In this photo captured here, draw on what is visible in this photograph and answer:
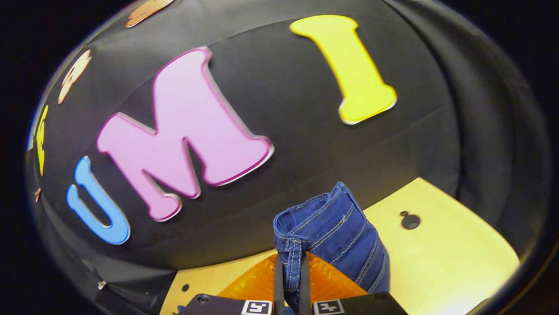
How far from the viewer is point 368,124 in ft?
1.426

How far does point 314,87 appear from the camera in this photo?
375 mm

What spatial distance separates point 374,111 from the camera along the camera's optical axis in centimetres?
42.0

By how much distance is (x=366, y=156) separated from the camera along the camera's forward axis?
47.9 centimetres

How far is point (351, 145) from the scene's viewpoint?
1.500ft

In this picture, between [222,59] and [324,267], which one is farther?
[222,59]

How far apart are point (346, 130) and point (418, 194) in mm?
405

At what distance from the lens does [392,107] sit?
416mm

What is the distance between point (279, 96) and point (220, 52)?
0.625 feet

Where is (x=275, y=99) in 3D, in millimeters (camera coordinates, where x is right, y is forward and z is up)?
(-9, 377, 149)

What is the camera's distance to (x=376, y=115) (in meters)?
0.424

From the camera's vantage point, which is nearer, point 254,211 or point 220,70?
point 220,70

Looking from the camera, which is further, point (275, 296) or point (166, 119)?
point (166, 119)

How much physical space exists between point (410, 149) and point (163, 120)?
2.458 ft

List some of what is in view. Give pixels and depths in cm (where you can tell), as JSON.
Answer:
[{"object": "jeans", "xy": [333, 236], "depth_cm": 12.8}, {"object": "bench", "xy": [446, 269]}]

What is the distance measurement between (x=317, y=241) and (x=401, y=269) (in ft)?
1.346

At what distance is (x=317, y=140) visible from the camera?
43.8 cm

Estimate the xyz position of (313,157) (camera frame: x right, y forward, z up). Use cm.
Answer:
(9.0, 45.9, 0.2)
